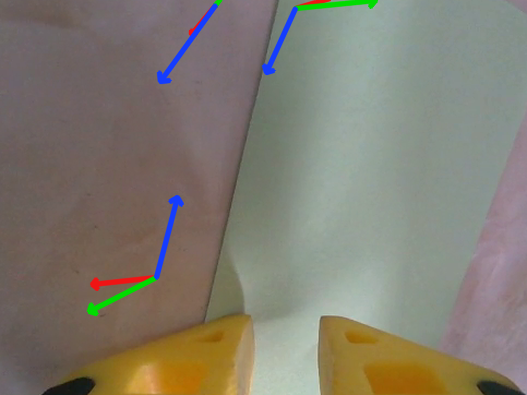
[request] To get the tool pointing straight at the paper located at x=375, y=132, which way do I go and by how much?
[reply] About 0.8 inches to the right and 1.5 inches up.
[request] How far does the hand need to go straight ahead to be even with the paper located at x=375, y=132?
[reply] Approximately 0.9 inches.
